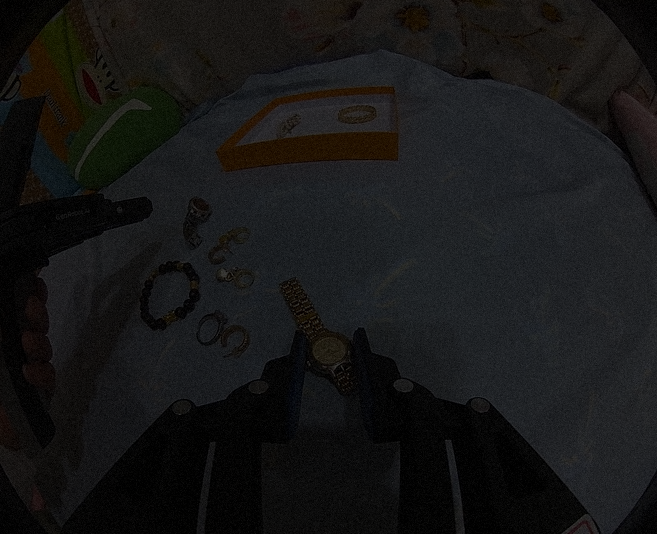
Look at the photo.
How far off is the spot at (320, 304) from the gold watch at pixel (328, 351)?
Best guess: 3.5 centimetres.
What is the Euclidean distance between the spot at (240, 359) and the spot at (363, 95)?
About 41.0 centimetres apart.
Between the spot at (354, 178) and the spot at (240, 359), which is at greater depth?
The spot at (354, 178) sits farther back.
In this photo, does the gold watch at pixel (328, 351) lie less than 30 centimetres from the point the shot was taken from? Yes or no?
yes
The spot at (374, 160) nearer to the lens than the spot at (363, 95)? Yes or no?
yes
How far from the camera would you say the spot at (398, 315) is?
Roughly 13.3 centimetres from the viewpoint.
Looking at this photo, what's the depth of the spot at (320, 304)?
I'd say 14.5 centimetres.
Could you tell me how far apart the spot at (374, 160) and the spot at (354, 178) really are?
~3.8 centimetres
